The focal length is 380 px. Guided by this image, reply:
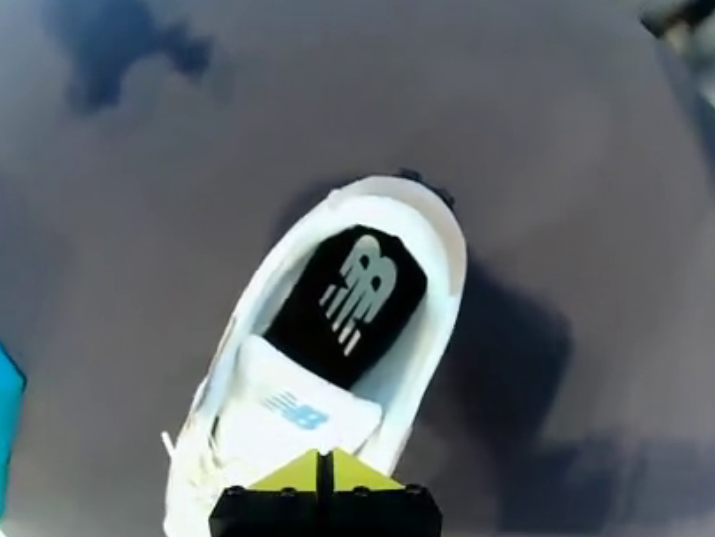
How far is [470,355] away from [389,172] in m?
0.130

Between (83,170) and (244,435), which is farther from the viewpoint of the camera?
(83,170)

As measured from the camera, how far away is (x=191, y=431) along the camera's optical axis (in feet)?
0.451

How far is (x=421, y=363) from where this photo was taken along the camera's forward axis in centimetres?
15.0

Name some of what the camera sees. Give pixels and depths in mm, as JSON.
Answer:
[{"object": "white tongue", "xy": [293, 410], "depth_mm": 132}, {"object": "black insole", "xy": [348, 290], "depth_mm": 195}]

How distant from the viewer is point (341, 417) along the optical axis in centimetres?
13.2

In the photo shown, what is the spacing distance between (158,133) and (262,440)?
0.233 meters

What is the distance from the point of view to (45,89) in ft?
0.806

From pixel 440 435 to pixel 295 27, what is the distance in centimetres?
31.5

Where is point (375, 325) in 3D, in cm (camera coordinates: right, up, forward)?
(0.9, -3.0, 19.3)

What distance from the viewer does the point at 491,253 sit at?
23.4cm

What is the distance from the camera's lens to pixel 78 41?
245 millimetres

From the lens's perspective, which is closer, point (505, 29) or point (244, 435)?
point (244, 435)

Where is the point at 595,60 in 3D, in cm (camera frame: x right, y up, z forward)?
(20.5, 18.2, 23.5)

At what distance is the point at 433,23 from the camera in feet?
0.780

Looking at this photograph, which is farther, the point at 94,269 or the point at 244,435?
the point at 94,269

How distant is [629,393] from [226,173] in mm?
348

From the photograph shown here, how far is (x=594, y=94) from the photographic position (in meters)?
0.234
